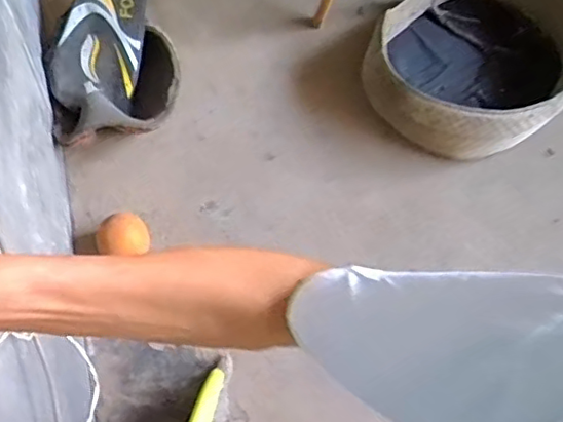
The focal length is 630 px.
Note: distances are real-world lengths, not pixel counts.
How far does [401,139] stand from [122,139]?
0.68 meters

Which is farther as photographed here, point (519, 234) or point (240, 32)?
point (240, 32)

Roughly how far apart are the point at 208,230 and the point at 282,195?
248 millimetres

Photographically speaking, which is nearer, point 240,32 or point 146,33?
point 146,33

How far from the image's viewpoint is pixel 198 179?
1.59 metres

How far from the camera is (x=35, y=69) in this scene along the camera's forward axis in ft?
4.45

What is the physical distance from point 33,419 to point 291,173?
0.95 meters

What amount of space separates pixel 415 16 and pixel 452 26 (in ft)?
0.28

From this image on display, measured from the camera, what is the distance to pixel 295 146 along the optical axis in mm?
1625

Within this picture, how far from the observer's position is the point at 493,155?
4.986ft

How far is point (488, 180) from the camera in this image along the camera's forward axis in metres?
1.56

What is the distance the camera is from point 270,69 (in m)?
1.66

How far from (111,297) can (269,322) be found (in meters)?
0.11

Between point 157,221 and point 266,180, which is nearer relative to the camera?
point 157,221

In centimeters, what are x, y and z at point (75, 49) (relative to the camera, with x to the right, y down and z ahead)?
(-52.6, -41.5, 153.1)

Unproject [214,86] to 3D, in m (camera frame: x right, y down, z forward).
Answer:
(-0.178, -0.328, 1.635)

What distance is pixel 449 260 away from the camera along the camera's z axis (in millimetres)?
1524

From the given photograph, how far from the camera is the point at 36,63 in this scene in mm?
1383

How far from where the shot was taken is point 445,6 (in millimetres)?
1554

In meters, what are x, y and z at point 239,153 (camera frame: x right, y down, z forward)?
(-0.110, -0.149, 1.618)

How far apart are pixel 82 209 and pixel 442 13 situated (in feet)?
3.21
